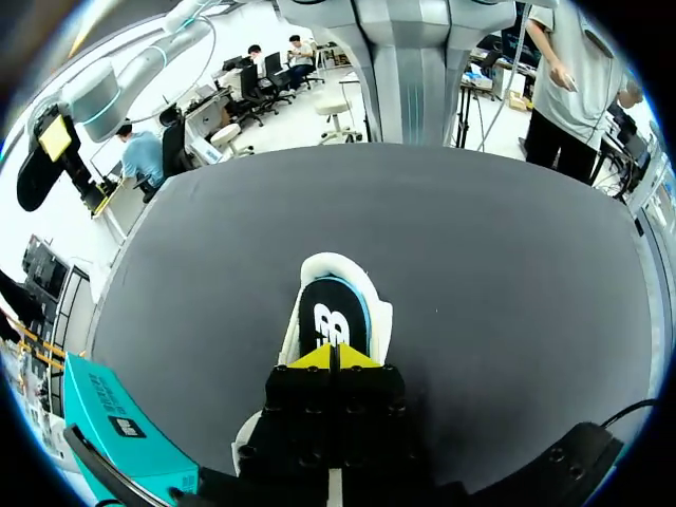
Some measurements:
Input: Of the spot at <242, 117> and the spot at <409, 231>, which lies nearer to the camera?
Output: The spot at <409, 231>
Input: Judge whether the dark insole seen at <330, 311> lies more than 7 cm away from the camera.
Output: Yes
Input: Is it the spot at <446, 293> or the spot at <371, 329> that's farther from the camera?
Output: The spot at <446, 293>
Input: Tell me the distance from the camera to the spot at <400, 296>.
Output: 25.3 cm
Input: The spot at <407, 142> or the spot at <360, 288>, farther from camera?
Output: The spot at <407, 142>
